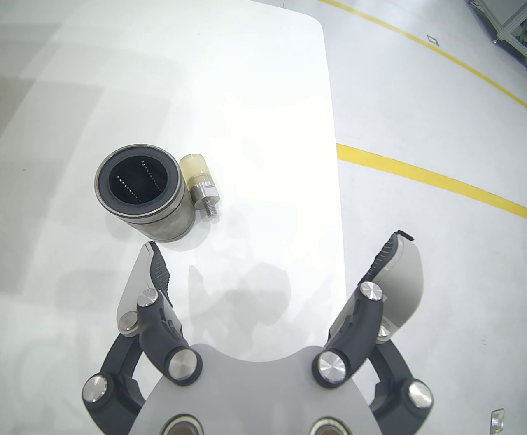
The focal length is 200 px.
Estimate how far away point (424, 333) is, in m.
0.828
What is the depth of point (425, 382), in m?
0.753
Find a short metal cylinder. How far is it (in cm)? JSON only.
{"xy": [140, 183], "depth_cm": 14.7}
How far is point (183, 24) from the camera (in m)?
0.262
